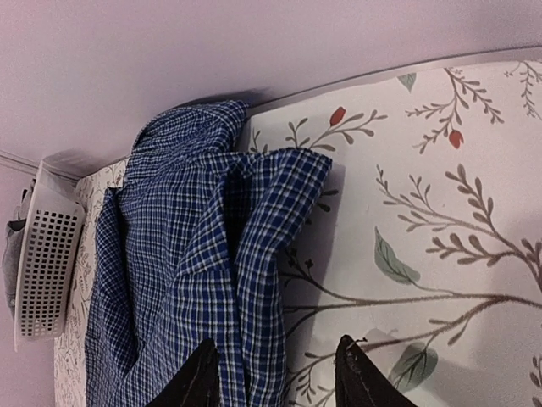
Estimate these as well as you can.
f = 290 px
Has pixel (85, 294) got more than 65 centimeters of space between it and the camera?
nope

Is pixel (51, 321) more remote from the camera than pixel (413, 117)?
yep

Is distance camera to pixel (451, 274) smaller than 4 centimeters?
nope

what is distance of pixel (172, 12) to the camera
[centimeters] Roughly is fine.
12 centimeters

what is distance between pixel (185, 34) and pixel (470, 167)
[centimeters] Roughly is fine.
16 centimeters

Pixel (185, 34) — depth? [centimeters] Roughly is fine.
14 centimeters

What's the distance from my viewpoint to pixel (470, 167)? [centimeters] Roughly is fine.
9 centimeters

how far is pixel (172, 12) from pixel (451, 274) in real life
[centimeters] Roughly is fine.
18 centimeters

